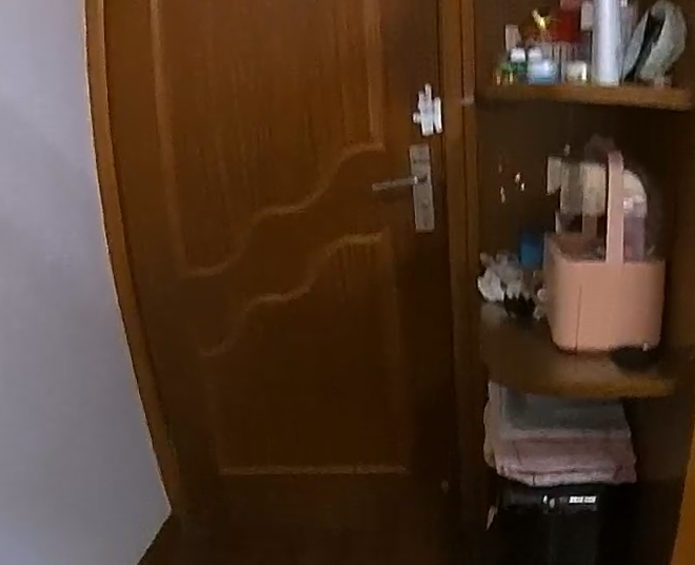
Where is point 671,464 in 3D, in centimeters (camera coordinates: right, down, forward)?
(49.1, 26.5, 86.1)

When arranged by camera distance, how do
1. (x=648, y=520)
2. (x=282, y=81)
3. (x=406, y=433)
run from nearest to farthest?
(x=648, y=520) < (x=282, y=81) < (x=406, y=433)

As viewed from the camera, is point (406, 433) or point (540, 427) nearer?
point (540, 427)

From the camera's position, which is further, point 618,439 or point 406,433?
point 406,433

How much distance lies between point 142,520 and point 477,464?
3.019ft

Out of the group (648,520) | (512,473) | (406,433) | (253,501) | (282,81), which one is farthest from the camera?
(253,501)

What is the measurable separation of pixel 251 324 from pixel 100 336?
388 millimetres

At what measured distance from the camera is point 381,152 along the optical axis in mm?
1422

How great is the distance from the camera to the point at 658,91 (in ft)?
2.429

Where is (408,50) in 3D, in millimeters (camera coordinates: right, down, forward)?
(109, -515, 1353)

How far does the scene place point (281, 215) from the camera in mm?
1510

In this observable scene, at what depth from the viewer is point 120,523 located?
1.517 metres

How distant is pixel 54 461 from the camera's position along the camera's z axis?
1.300 metres

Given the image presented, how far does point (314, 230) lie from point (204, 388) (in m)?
0.519

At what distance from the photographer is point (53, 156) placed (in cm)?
137.1

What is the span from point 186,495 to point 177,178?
2.925 feet

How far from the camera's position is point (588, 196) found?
2.987 ft

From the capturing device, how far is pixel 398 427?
5.196 feet

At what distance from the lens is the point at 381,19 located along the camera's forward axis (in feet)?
4.419

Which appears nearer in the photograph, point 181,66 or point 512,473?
point 512,473

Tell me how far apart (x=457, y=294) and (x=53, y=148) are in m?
1.007

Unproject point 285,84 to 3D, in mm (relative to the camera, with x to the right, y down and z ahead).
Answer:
(-153, -454, 1427)

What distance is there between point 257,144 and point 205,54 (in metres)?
0.264
